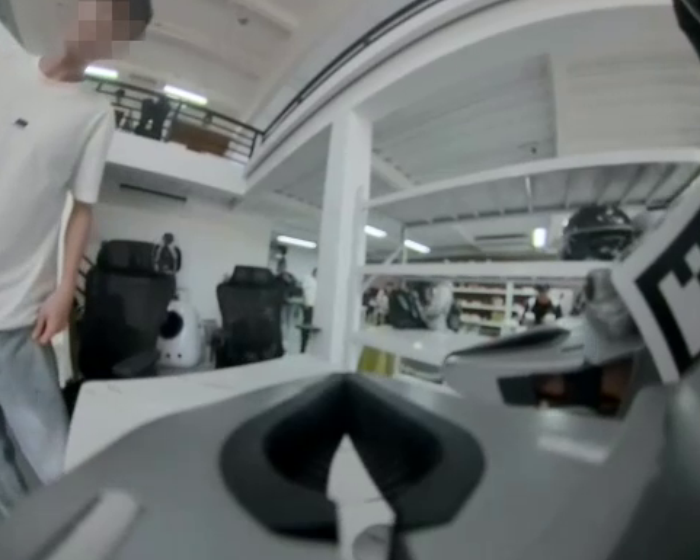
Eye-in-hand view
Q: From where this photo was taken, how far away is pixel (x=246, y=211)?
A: about 417.8 centimeters
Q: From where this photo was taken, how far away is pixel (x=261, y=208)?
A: about 422.2 centimeters
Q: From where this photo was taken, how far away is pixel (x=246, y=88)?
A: about 416.1 centimeters
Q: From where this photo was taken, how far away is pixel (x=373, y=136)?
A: about 200.2 centimeters
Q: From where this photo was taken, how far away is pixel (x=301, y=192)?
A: about 359.2 centimeters
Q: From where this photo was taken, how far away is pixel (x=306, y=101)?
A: about 168.6 centimeters
